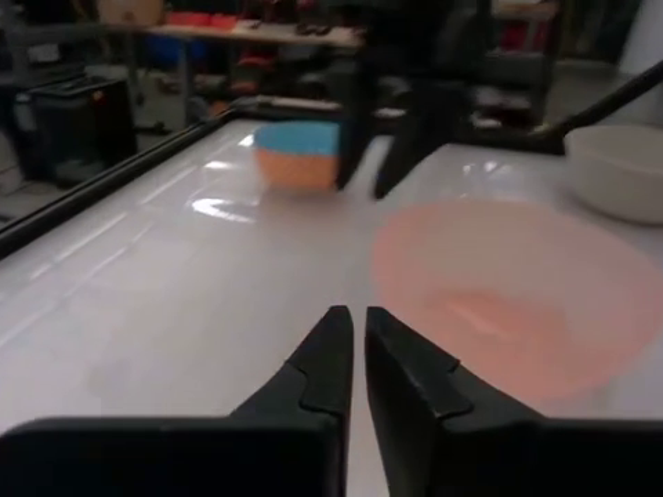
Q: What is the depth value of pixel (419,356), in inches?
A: 3.1 in from the camera.
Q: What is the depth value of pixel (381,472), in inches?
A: 9.1 in from the camera.
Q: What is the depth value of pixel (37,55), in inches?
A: 129.8 in from the camera.
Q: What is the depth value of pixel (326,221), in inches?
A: 18.8 in from the camera.
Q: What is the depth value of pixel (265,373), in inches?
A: 11.3 in from the camera.
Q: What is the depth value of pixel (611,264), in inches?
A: 16.6 in from the camera.
